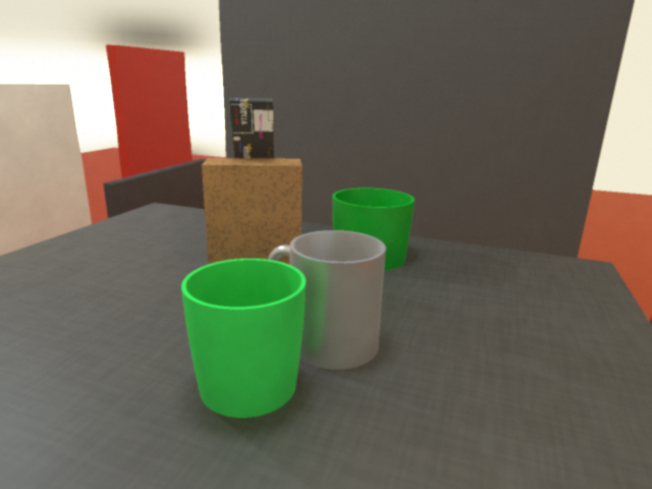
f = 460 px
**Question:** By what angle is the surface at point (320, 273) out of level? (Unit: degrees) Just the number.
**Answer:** 90

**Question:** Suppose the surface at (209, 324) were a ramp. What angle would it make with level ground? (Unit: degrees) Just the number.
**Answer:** 88

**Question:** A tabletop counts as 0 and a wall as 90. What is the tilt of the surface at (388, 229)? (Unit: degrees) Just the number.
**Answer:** 87

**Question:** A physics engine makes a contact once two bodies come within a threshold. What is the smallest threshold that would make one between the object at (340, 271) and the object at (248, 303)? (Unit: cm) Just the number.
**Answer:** 1.0

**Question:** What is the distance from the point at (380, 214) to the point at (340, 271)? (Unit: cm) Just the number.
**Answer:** 21.3

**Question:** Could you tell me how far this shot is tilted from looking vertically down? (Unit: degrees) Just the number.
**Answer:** 70

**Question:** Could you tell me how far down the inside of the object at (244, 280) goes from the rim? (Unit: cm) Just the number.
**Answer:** 8.7

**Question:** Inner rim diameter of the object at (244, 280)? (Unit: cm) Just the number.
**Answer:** 8.1

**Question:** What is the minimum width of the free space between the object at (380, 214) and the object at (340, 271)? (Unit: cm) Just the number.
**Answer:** 13.2

